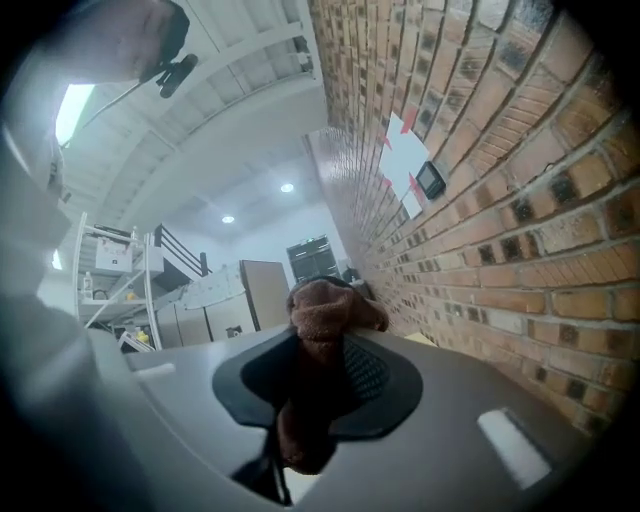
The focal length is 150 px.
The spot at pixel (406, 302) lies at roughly 0.94m from the camera.
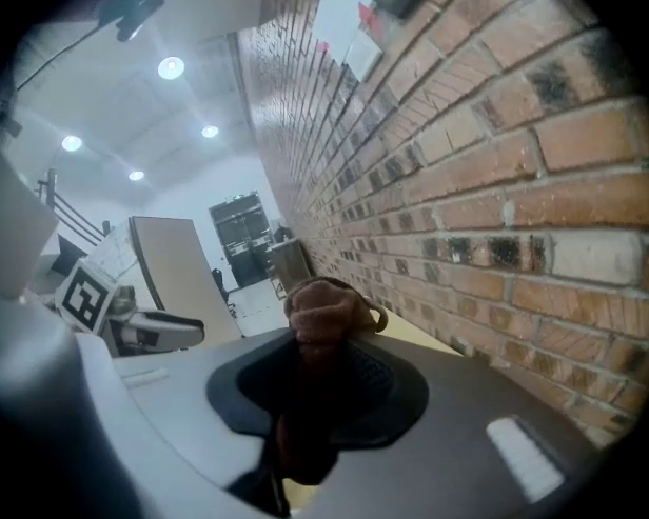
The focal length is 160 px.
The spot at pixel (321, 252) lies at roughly 1.33m from the camera.
